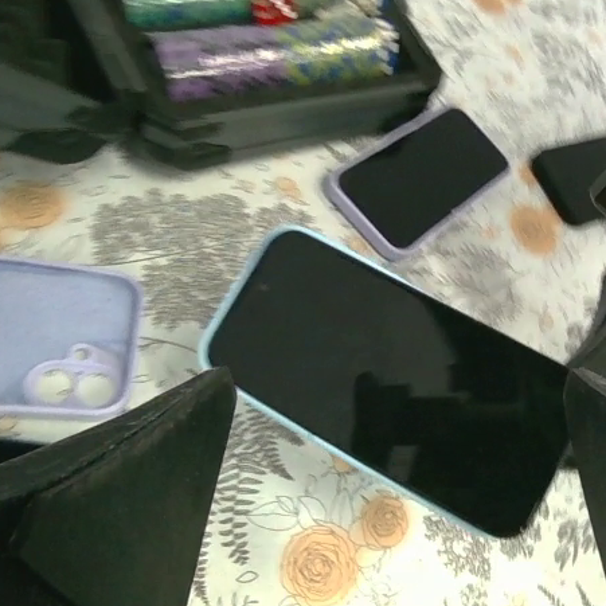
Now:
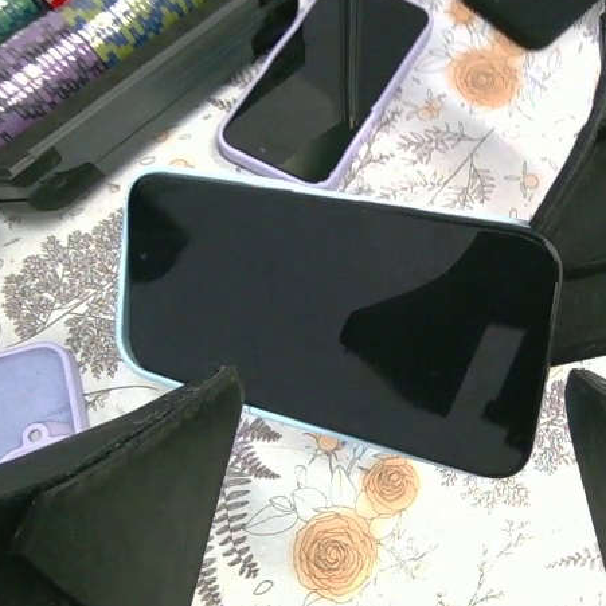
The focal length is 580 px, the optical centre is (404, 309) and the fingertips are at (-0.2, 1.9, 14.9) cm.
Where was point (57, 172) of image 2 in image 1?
[204, 142]
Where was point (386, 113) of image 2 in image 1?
[457, 221]
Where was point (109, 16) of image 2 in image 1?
[308, 51]
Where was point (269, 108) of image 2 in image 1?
[375, 175]
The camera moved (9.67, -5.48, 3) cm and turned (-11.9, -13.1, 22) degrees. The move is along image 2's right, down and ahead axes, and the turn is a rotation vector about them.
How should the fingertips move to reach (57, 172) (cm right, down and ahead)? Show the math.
In image 1: (204, 142)
Lens distortion: small
Corrected for the turn = (204, 142) rotated by (11.9, 13.1, -22) degrees = (262, 85)
Disparity in x = 262 − 57 = 205 px
Pixels from centre = 262 − 404 = -142 px
Depth = (focal length × move right − pixels from centre × move ahead) / disparity = (580 × 9.67 − (-142) × 3) / 205 = (5608.6 − (-426)) / 205 = 6034.6 / 205 = 29.4 cm
Right of the camera ≈ -17.8 cm
Down from the camera ≈ -7.1 cm
Offset = (right, down, depth) − fingertips = (-17.8, -7.1, 29.4) − (-0.2, 1.9, 14.9) = (-17.6, -9.0, 14.5) cm
Between the fingers? no
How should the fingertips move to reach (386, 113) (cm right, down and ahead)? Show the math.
In image 1: (457, 221)
Lens distortion: small
Corrected for the turn = (457, 221) rotated by (11.9, 13.1, -22) degrees = (534, 46)
Disparity in x = 534 − 386 = 148 px
Pixels from centre = 534 − 404 = 130 px
Depth = (focal length × move right − pixels from centre × move ahead) / disparity = (580 × 9.67 − 130 × 3) / 148 = (5608.6 − 390) / 148 = 5218.6 / 148 = 35.3 cm
Right of the camera = (x − centre x) × depth / focal length = (386 − 404) × 35.3 / 580 = -1.1 cm
Down from the camera = (y − centre y) × depth / focal length = (113 − 309) × 35.3 / 580 = -11.9 cm
Offset = (right, down, depth) − fingertips = (-1.1, -11.9, 35.3) − (-0.2, 1.9, 14.9) = (-0.9, -13.8, 20.4) cm
Between the fingers? no
